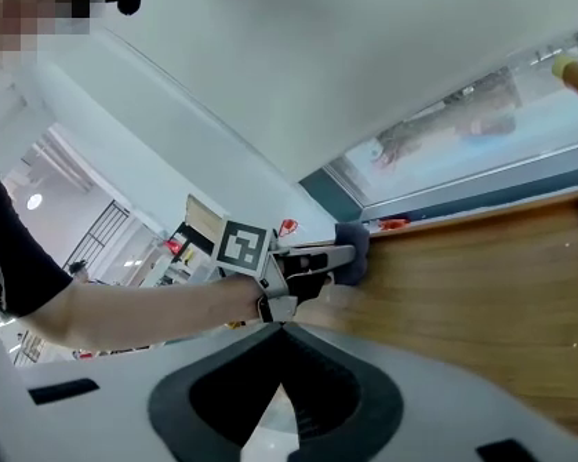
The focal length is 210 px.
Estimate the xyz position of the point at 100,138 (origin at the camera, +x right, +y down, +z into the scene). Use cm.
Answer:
(-91.6, -44.2, 74.0)

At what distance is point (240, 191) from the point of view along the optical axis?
2.080 feet

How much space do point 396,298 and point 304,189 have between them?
1.828 feet

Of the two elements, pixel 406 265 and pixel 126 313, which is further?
pixel 406 265

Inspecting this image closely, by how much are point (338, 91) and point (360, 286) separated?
14.30 inches

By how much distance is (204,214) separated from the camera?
27.76 inches

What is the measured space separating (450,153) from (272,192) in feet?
2.24

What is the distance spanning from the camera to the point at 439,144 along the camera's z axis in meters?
0.71

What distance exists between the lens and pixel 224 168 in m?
0.62

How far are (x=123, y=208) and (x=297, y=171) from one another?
7.38 metres

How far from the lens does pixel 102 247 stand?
5252 mm

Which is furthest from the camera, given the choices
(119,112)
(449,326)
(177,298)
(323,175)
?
(323,175)

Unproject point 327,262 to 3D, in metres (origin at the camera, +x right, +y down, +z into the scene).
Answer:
(0.051, 0.042, 0.273)

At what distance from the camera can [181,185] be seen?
630 mm

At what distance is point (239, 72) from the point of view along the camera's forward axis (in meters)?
0.42

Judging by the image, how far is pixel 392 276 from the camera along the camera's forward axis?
0.934 ft

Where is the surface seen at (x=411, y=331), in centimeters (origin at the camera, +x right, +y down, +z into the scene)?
(14.3, 11.8, 21.0)

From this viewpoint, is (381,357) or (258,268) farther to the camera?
(258,268)

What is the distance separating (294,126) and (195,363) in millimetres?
526

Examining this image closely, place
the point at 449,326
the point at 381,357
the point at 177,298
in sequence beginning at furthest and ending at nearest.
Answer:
the point at 177,298
the point at 449,326
the point at 381,357

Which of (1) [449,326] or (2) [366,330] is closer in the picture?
(1) [449,326]

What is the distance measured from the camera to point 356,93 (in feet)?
1.11

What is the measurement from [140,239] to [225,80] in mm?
7113
